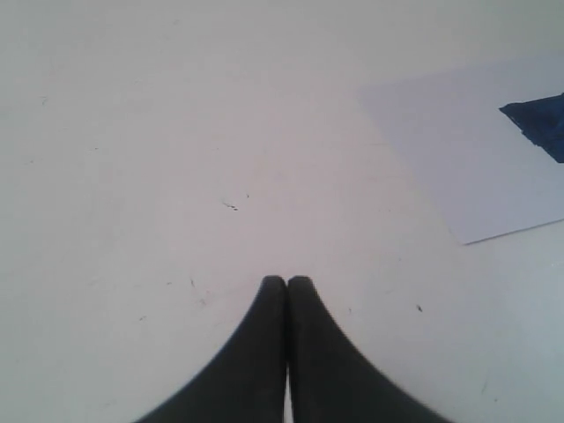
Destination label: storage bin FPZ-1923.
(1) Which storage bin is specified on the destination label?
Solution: The destination label specifies storage bin FPZ-1923.
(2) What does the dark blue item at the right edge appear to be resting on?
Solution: A pale, flat sheet
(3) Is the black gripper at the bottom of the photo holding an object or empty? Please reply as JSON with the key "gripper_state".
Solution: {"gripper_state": "empty"}
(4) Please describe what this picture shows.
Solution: A black gripper is seen above a pale, scuffed surface, with a light sheet and a dark blue item partly in view at the right.
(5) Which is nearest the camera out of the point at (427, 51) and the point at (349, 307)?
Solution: The point at (349, 307).
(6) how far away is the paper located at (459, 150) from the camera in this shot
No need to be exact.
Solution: 36 cm.
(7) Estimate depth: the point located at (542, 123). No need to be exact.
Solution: 38 cm.
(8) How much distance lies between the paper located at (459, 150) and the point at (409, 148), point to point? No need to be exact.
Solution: 4 cm.
